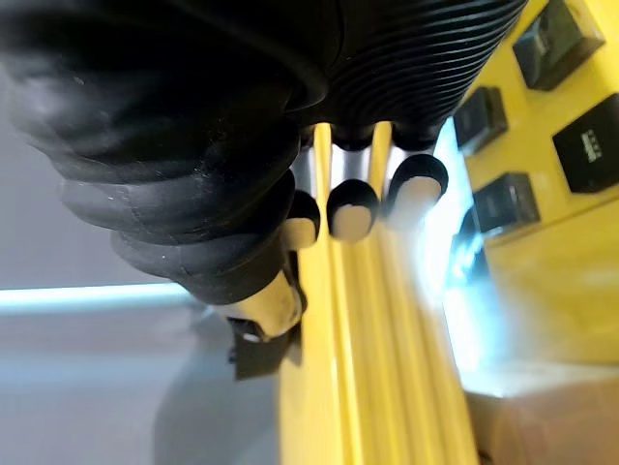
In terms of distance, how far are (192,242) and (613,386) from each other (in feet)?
1.87

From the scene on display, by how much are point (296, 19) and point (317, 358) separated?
0.633 feet

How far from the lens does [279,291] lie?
0.15m

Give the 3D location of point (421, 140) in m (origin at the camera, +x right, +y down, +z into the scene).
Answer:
(0.044, -0.038, 0.108)

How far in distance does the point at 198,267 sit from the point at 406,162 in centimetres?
8.6

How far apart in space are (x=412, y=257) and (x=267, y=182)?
157mm

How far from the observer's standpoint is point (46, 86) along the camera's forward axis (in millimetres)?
39

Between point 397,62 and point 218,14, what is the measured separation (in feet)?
0.15

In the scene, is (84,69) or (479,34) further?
(479,34)

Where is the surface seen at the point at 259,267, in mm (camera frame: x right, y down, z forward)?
(-13, 7, 88)

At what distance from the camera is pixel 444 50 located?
0.214 ft

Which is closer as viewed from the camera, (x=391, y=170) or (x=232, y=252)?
(x=232, y=252)

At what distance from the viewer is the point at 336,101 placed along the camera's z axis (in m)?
0.08

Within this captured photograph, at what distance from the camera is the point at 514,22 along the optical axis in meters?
0.07

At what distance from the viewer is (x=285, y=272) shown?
0.15 metres

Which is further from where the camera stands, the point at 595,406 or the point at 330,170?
the point at 595,406

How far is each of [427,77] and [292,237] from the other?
69 millimetres

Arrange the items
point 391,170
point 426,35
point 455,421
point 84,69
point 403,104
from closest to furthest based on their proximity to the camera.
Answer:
point 84,69 → point 426,35 → point 403,104 → point 391,170 → point 455,421

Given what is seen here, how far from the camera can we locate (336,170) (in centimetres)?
12.4

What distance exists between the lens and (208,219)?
0.193 feet

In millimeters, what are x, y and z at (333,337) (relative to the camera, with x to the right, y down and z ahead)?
(18, 55, 172)

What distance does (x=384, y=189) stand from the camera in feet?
0.41

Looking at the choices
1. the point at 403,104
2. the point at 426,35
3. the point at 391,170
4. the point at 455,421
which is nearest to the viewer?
the point at 426,35
